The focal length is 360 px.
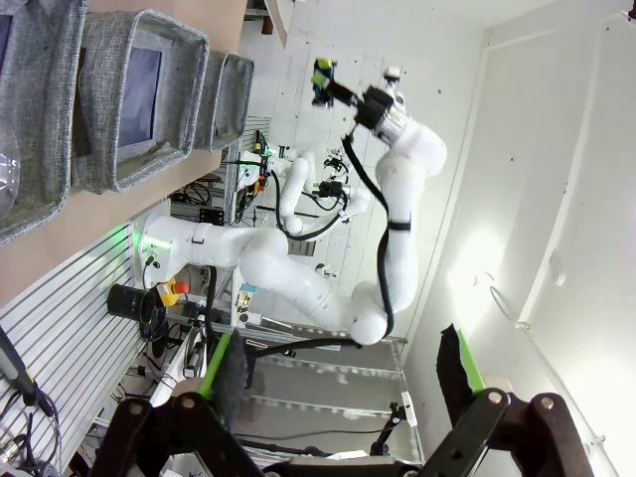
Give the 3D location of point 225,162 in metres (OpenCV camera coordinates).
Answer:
(-0.485, -0.406, 1.730)

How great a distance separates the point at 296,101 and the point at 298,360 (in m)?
2.730

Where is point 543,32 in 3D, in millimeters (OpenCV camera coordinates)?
(1663, -1590, 2009)

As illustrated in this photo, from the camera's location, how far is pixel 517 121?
2.458m

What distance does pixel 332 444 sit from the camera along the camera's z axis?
2.882 meters

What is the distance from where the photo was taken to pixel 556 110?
6.281 ft

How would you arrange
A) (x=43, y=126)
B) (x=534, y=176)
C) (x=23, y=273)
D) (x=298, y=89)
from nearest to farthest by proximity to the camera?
(x=43, y=126) < (x=23, y=273) < (x=534, y=176) < (x=298, y=89)

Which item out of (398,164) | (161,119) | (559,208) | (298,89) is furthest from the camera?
(298,89)

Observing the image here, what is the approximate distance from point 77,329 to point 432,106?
3.504 m

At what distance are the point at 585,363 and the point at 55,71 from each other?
6.964ft

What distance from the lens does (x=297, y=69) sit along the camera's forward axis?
3233mm

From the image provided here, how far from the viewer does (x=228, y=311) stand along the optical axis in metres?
2.266

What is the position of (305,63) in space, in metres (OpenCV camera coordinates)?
(-0.160, -1.756, 3.211)

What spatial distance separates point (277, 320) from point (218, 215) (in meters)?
2.177

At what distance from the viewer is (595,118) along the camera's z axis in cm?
152.7

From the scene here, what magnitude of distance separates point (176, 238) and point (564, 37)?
2597 mm

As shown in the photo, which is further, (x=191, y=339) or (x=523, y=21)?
(x=523, y=21)

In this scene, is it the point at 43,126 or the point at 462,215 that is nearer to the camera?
the point at 43,126

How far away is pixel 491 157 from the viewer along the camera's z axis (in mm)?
2885

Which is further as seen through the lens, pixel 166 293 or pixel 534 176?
pixel 534 176

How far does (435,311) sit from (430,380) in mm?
735

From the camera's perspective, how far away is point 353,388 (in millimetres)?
3577

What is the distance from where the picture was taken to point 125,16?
0.946 feet
